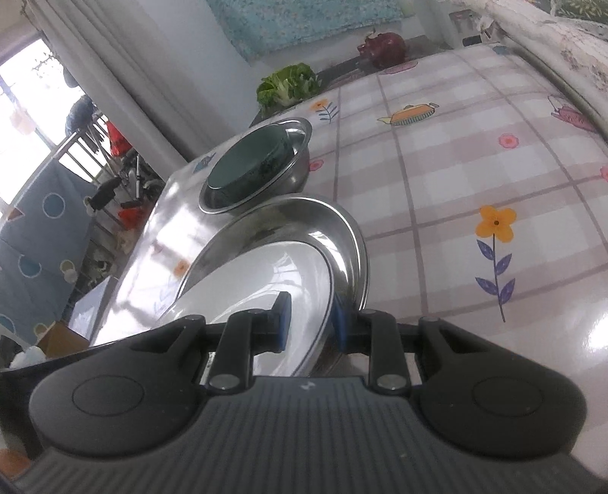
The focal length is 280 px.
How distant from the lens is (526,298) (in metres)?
0.135

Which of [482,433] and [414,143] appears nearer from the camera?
[482,433]

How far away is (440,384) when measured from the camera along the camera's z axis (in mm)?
51

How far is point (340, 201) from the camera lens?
28.2 centimetres

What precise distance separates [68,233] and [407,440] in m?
2.640

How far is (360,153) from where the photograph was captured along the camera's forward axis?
31.4 cm

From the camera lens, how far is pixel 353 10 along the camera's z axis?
1.492m

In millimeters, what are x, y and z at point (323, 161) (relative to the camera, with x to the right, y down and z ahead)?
(19, -87, 342)

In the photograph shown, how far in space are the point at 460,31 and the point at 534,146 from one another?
69.95 inches

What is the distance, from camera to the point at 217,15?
63.23 inches

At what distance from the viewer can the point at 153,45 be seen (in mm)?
1305

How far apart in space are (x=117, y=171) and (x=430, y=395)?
274.2 cm

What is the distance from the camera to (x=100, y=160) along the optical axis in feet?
6.951

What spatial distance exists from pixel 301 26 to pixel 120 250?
2.266 meters

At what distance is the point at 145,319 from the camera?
33.7 cm

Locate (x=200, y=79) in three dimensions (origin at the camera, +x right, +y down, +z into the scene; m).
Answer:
(-0.706, -1.007, 1.573)

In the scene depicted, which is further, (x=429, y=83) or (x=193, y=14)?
(x=193, y=14)

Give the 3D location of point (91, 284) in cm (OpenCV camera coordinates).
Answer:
(-182.1, 43.8, 184.1)

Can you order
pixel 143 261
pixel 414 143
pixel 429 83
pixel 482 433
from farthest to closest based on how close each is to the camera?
pixel 143 261 → pixel 429 83 → pixel 414 143 → pixel 482 433

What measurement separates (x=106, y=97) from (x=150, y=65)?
37.0 cm

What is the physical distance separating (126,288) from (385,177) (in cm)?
46.9

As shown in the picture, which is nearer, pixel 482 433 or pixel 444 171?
pixel 482 433

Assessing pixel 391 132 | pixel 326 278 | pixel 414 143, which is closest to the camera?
pixel 326 278
